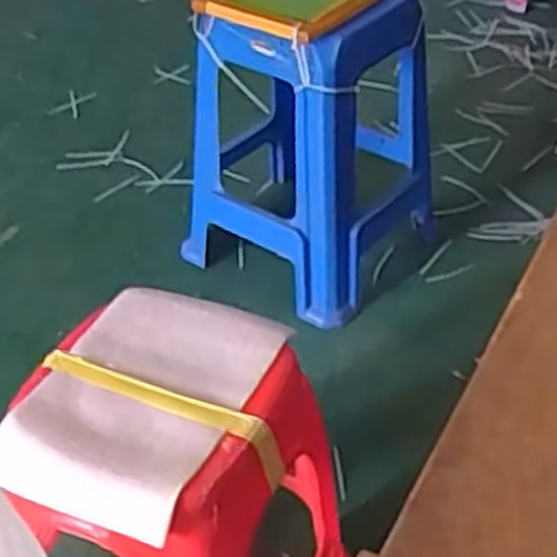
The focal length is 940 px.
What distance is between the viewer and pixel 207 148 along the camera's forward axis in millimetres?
1933

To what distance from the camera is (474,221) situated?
7.163 ft

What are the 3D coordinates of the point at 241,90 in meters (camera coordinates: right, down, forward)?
(-0.072, -0.365, 1.809)

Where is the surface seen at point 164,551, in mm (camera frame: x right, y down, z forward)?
(-115, 275, 945)

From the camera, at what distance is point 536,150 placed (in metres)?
2.441

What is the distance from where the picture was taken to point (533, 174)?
2308mm

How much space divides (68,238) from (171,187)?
0.928 feet

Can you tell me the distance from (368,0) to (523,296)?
1.151 meters

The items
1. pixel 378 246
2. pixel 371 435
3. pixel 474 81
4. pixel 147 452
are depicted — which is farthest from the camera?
pixel 474 81

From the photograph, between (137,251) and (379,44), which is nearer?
(379,44)

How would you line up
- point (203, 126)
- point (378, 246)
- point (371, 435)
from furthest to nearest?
point (378, 246)
point (203, 126)
point (371, 435)

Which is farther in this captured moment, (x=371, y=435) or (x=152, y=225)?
(x=152, y=225)

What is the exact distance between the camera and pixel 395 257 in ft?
6.980

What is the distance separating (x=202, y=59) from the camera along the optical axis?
5.990 ft

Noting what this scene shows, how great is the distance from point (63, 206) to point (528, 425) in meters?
1.844

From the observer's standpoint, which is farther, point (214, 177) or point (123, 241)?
point (123, 241)

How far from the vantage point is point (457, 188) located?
230.2 cm

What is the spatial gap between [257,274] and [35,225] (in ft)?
1.953

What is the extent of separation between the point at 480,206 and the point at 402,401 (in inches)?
26.23

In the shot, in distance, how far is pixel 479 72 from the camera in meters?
2.862

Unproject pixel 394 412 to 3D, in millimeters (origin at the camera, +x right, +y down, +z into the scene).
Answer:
(212, 244, 1727)

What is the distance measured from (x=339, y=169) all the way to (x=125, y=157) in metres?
0.832

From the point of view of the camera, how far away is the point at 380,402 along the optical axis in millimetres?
1758
